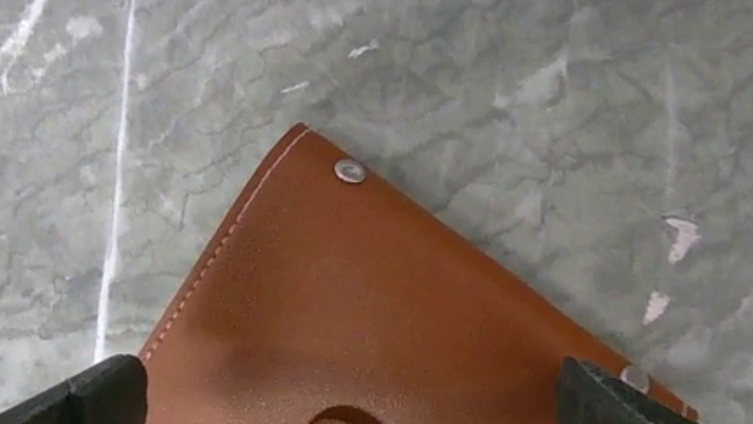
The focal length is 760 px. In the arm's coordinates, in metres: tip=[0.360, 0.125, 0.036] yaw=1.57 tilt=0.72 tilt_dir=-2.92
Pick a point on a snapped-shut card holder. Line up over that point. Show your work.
Snapped-shut card holder: pixel (410, 356)
Where the gripper would land: (364, 357)
Offset right in the picture ≈ 0.010 m
Offset up in the picture ≈ 0.000 m
Picture right, in the arm's axes = (cos(yaw), sin(yaw)) = (cos(1.57), sin(1.57)) = (0.001, 1.000)
Picture up, in the arm's axes = (-sin(yaw), cos(yaw)) = (-1.000, 0.001)
Move = offset right × picture right + offset up × picture up = 0.010 × (0.001, 1.000) + 0.000 × (-1.000, 0.001) = (0.000, 0.010) m
Goal = tip + move = (0.360, 0.125) + (0.000, 0.010) = (0.360, 0.135) m
Distance to move = √(0.000² + 0.010²) = 0.010 m
Lined up to begin with (within 0.02 m)? 0.010 < 0.02, so yes
